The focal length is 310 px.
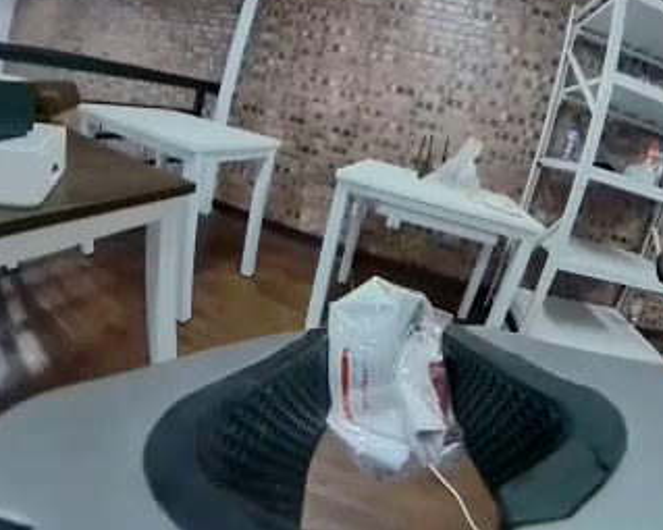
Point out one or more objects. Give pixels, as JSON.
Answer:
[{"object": "crumpled plastic wrapper", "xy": [385, 371]}]

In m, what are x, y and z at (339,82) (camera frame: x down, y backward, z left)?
(-1.150, -1.784, -0.021)

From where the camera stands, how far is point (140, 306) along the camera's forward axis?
1341mm

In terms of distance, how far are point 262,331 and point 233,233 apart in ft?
3.15

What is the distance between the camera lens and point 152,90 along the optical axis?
234.1 cm

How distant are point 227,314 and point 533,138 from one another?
189.3 cm

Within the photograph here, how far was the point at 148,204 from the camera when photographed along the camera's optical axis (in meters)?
0.56

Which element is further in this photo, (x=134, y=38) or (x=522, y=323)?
(x=134, y=38)

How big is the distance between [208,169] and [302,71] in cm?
95.6

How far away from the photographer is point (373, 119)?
180.5 cm

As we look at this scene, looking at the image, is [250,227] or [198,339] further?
[250,227]

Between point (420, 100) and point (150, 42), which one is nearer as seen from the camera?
point (420, 100)

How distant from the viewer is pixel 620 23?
0.67m

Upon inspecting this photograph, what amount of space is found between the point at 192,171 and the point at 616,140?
2.25 meters

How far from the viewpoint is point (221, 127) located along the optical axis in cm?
144.6

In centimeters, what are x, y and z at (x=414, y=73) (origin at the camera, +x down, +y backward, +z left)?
(-114.0, -161.0, -48.1)

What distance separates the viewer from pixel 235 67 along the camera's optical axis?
6.103ft

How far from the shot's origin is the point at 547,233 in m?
1.22
